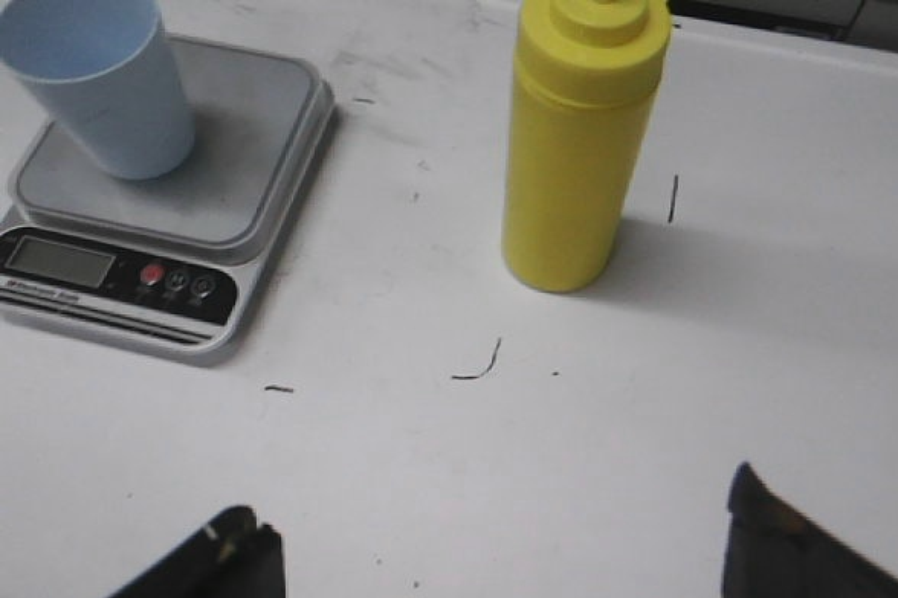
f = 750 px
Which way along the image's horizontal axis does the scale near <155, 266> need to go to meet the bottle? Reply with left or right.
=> right
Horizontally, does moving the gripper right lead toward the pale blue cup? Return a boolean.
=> false
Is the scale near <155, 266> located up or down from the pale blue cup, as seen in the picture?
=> down
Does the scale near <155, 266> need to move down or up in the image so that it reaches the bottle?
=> up
